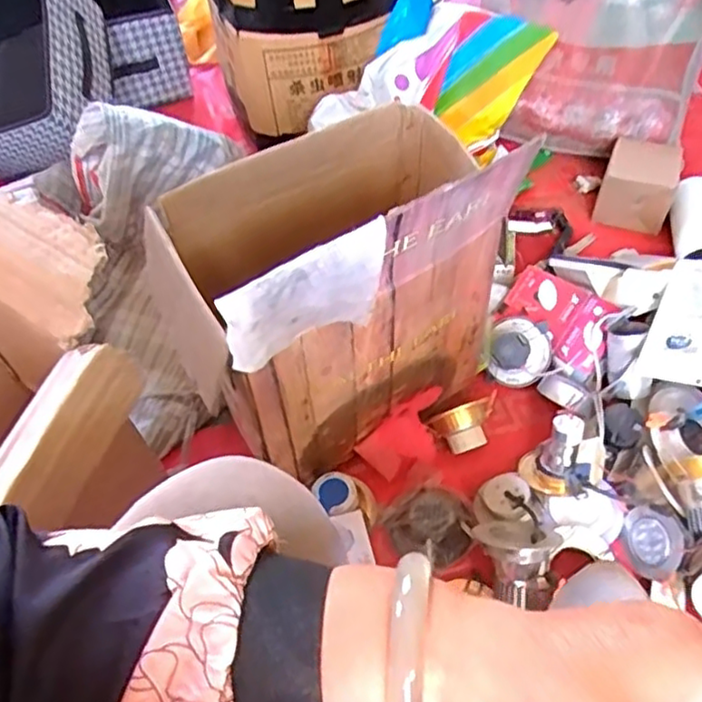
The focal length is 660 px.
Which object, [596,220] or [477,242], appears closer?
[477,242]

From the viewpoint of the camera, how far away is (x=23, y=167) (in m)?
1.230

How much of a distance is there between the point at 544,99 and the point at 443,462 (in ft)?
2.270

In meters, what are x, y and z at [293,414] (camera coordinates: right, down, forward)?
(-0.060, 0.067, 0.695)

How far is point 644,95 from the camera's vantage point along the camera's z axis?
3.705 feet

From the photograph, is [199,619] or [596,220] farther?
[596,220]

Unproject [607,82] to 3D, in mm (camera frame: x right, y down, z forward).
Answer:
(443, -463, 1148)

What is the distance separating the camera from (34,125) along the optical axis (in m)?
1.072

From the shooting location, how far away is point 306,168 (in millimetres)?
780

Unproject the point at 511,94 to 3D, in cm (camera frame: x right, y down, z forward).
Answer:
(28.9, -45.9, 119.1)

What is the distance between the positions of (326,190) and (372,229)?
345mm

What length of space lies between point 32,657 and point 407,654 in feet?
0.460

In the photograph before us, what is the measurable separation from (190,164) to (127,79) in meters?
0.475

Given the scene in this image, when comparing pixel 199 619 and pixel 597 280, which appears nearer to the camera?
pixel 199 619

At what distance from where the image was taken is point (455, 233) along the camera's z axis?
0.605m

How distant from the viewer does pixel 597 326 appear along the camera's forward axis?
0.912m

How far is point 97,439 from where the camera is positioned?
1.753 ft

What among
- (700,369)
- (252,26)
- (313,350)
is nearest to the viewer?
(313,350)

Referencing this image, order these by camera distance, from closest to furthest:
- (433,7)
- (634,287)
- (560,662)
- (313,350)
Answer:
(560,662), (313,350), (634,287), (433,7)

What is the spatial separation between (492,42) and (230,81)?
0.484 m

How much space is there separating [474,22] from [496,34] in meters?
0.044

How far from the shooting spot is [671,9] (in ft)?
3.668

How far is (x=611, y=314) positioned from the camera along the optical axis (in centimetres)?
89.9
